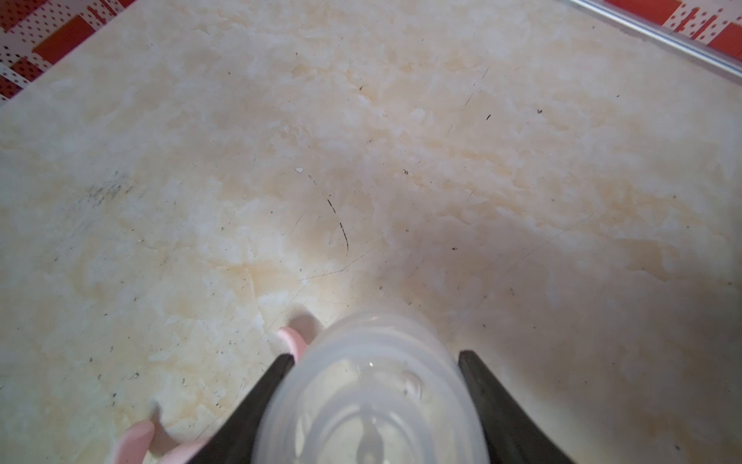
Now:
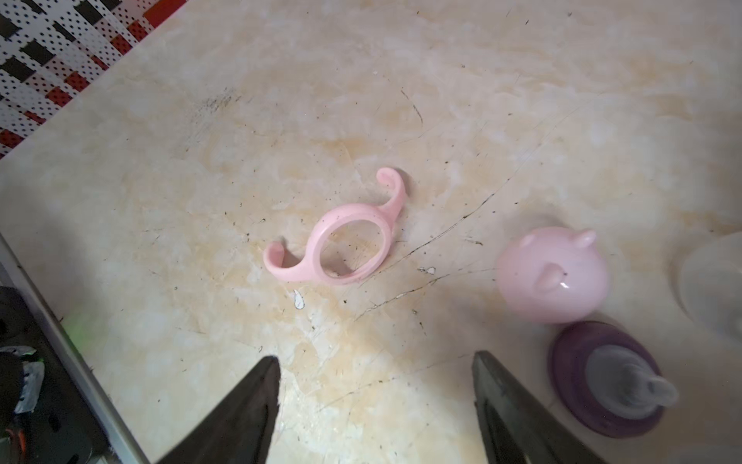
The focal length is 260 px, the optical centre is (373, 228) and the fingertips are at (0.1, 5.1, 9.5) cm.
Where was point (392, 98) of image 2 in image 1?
[315, 209]
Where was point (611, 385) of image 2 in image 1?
out of view
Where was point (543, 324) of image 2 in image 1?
out of view
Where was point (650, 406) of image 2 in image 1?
out of view
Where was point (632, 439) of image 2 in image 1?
out of view
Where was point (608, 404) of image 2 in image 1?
out of view
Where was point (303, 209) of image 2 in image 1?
[187, 364]
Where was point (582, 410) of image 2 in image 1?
out of view
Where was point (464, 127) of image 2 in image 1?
[398, 261]
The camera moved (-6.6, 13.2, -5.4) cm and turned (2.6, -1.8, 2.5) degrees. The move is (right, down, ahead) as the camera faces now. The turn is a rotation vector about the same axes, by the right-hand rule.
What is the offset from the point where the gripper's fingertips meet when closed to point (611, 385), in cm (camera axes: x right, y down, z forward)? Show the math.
Same point in image 1: out of view, so can't triangulate
Depth ~ 16.9 cm
Right of the camera ~ 15.5 cm
Down from the camera ~ 9.6 cm
From the fingertips = (right, down, depth) - fingertips = (15.5, 9.6, 16.9) - (0.1, 5.1, 9.5) = (15.4, 4.5, 7.4) cm
Would the fingertips close on that exact spot? no
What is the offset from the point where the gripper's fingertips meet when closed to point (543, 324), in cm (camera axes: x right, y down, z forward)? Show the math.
Same point in image 1: out of view, so can't triangulate
Depth ~ 20.4 cm
Right of the camera ~ 13.3 cm
Down from the camera ~ 7.1 cm
From the fingertips = (right, down, depth) - fingertips = (13.3, 7.1, 20.4) - (0.1, 5.1, 9.5) = (13.2, 2.0, 10.9) cm
Would the fingertips close on that exact spot? no
